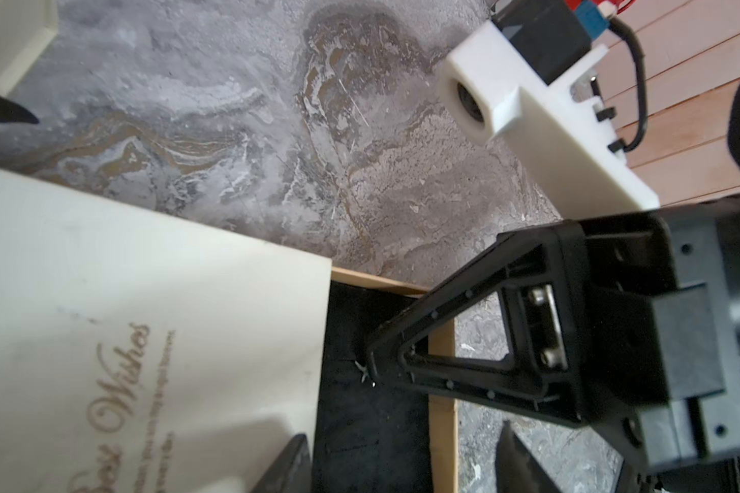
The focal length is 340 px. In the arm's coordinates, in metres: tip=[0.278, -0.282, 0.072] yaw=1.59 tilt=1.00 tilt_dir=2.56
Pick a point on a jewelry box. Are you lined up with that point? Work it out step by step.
Jewelry box: pixel (135, 267)
Spot straight below the gripper: (335, 427)
Offset right in the image ~ -0.065 m
Offset up in the image ~ 0.040 m
Image right, in the arm's axes = (cos(yaw), sin(yaw)) = (cos(1.59), sin(1.59)) = (-0.019, 1.000)
Image up, in the arm's axes = (-sin(yaw), cos(yaw)) = (-1.000, -0.019)
Move = offset right * image right + offset up * image up = -0.065 * (-0.019, 1.000) + 0.040 * (-1.000, -0.019) = (-0.039, -0.066) m
Goal = tip + move = (0.278, -0.282) + (-0.039, -0.066) = (0.239, -0.348) m
Distance to move = sqrt((-0.039)**2 + (-0.066)**2) = 0.077 m
Lined up (within 0.02 m)? 0.077 >= 0.02, so no
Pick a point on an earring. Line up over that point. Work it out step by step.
Earring: pixel (362, 369)
Spot straight below the gripper: (335, 427)
Offset right in the image ~ 0.011 m
Offset up in the image ~ 0.018 m
Image right, in the arm's axes = (cos(yaw), sin(yaw)) = (cos(1.59), sin(1.59)) = (-0.019, 1.000)
Image up, in the arm's axes = (-sin(yaw), cos(yaw)) = (-1.000, -0.019)
Move = offset right * image right + offset up * image up = 0.011 * (-0.019, 1.000) + 0.018 * (-1.000, -0.019) = (-0.018, 0.011) m
Goal = tip + move = (0.278, -0.282) + (-0.018, 0.011) = (0.260, -0.271) m
Distance to move = sqrt((-0.018)**2 + 0.011**2) = 0.021 m
Lined up before moving (within 0.02 m)? 0.021 >= 0.02, so no
